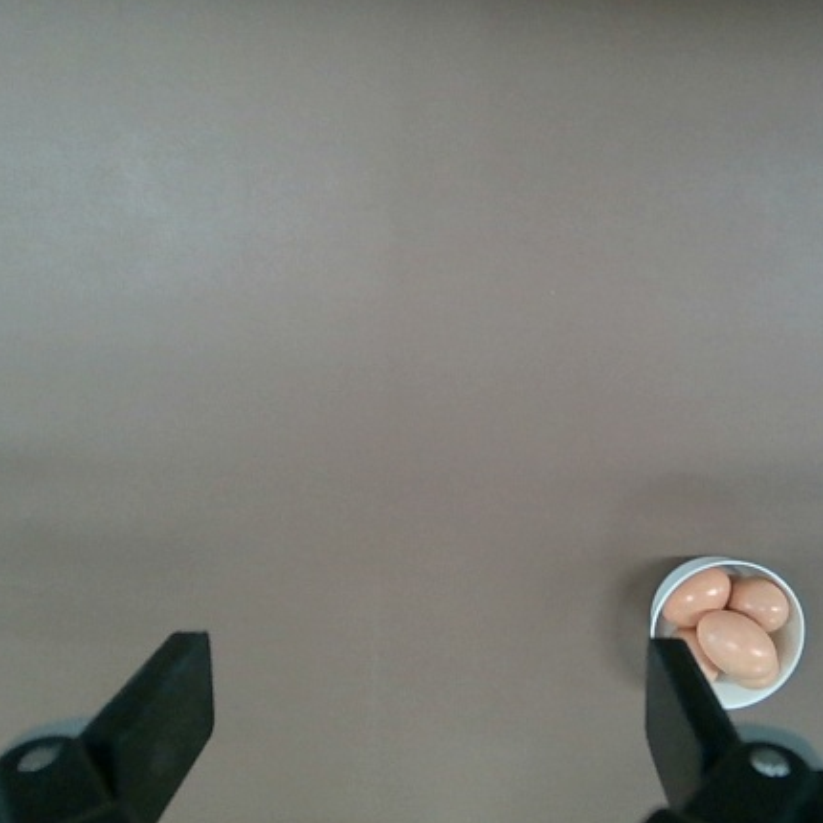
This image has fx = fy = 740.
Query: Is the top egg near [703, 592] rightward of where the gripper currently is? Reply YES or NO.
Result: YES
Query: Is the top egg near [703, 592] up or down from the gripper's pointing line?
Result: down
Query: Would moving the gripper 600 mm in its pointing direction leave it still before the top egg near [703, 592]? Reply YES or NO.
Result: NO
